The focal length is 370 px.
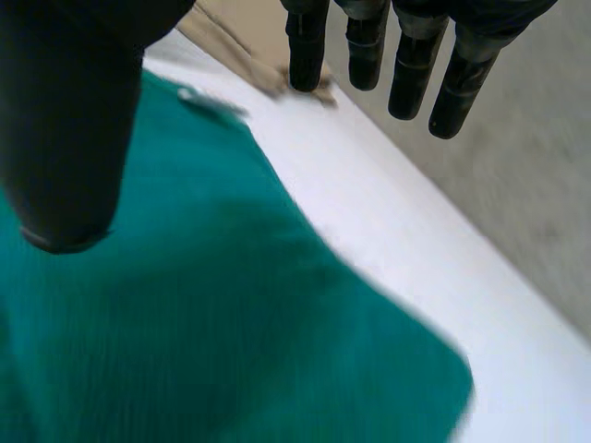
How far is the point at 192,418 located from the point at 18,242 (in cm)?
10.8

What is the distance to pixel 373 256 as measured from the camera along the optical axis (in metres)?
0.333

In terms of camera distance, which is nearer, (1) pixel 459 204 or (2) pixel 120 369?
(2) pixel 120 369

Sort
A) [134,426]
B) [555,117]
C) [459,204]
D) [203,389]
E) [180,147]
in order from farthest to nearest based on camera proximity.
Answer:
1. [459,204]
2. [555,117]
3. [180,147]
4. [203,389]
5. [134,426]

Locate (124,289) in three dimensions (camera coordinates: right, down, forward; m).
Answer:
(-0.080, 0.034, 0.174)

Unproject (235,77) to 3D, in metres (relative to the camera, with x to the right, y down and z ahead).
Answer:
(-0.069, -0.173, 0.447)

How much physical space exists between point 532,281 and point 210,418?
569 mm

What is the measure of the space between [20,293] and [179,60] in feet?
1.039

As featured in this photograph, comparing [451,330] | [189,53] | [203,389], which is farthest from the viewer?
[189,53]

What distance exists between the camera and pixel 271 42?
0.499 metres

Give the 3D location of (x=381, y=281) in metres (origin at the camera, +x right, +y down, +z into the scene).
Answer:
(0.076, 0.054, 0.311)

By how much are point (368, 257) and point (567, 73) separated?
0.446 metres

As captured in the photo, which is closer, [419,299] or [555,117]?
[419,299]

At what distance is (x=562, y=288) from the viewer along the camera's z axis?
0.531 meters

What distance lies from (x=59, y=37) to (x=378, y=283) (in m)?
0.283

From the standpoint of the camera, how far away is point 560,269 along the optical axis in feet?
1.744

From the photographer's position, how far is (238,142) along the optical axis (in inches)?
12.83

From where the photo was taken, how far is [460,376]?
27.9 centimetres

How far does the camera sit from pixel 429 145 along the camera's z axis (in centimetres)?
65.1

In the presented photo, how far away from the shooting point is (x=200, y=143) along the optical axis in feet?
0.955

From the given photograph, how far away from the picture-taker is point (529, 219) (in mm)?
554

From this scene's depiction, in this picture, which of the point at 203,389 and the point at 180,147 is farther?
the point at 180,147

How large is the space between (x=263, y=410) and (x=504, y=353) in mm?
288
